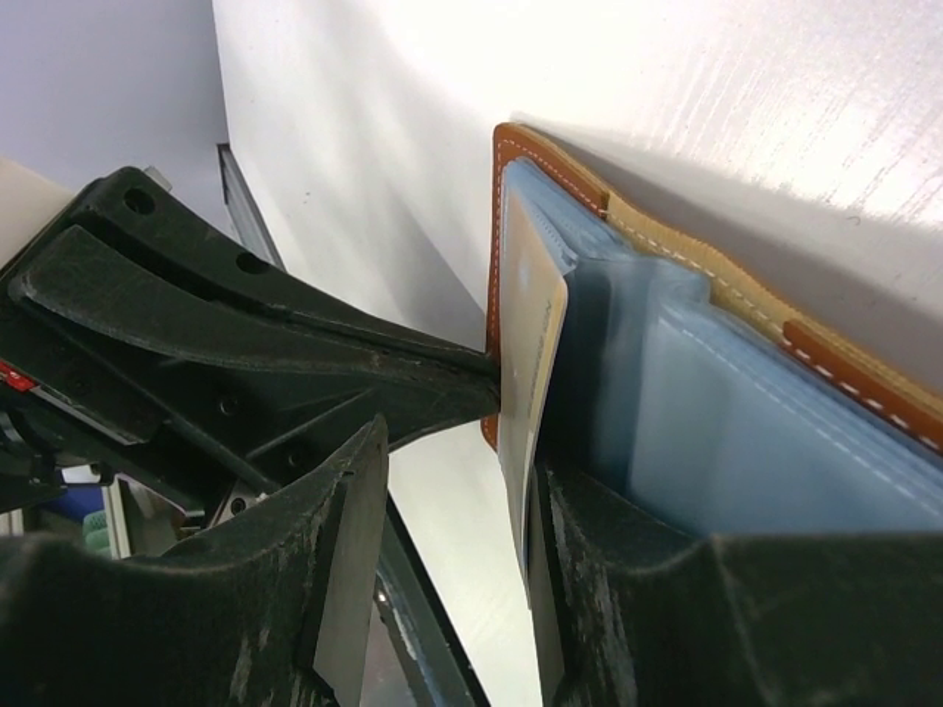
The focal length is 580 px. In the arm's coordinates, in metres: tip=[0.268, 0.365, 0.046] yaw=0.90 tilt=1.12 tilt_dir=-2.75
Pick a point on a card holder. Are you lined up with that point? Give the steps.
Card holder: at (672, 401)
Where the gripper would land if it went straight down: (502, 418)
Gap right in the picture ≈ 0.057 m
Gap up in the picture ≈ 0.033 m
Picture right, in the arm's axes = (cos(yaw), sin(yaw)) = (cos(0.90), sin(0.90)) = (0.622, 0.783)
Picture up, in the arm's axes = (-sin(yaw), cos(yaw)) = (-0.783, 0.622)
Move = gap right × picture right + gap up × picture up = 0.057 × (0.622, 0.783) + 0.033 × (-0.783, 0.622) = (0.010, 0.065) m
Goal = tip + move = (0.268, 0.365) + (0.010, 0.065) = (0.278, 0.430) m
Length of the move = √(0.010² + 0.065²) = 0.066 m
Lined up (within 0.02 m)? 0.066 ≥ 0.02, so no
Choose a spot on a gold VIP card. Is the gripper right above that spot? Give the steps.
Gold VIP card: at (532, 279)
Where the gripper would land if it went straight down: (502, 418)
Gap right in the picture ≈ 0.023 m
Gap up in the picture ≈ 0.045 m
Picture right, in the arm's axes = (cos(yaw), sin(yaw)) = (cos(0.90), sin(0.90)) = (0.622, 0.783)
Picture up, in the arm's axes = (-sin(yaw), cos(yaw)) = (-0.783, 0.622)
Move = gap right × picture right + gap up × picture up = 0.023 × (0.622, 0.783) + 0.045 × (-0.783, 0.622) = (-0.021, 0.046) m
Goal = tip + move = (0.268, 0.365) + (-0.021, 0.046) = (0.247, 0.411) m
Length of the move = √((-0.021)² + 0.046²) = 0.051 m
Lined up (within 0.02 m)? 0.051 ≥ 0.02, so no
